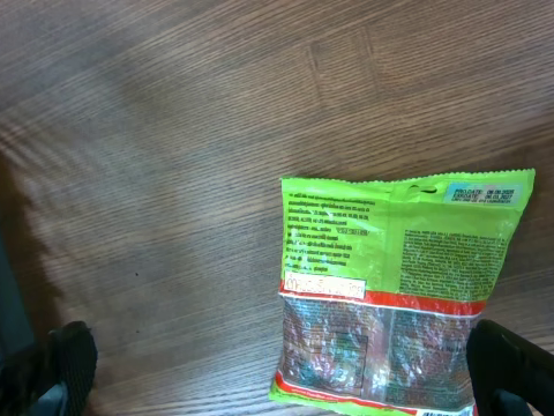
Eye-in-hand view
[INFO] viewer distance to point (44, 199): 28 centimetres
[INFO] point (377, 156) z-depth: 24 centimetres
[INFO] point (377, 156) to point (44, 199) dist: 25 centimetres
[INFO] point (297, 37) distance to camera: 24 centimetres
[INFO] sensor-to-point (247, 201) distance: 26 centimetres
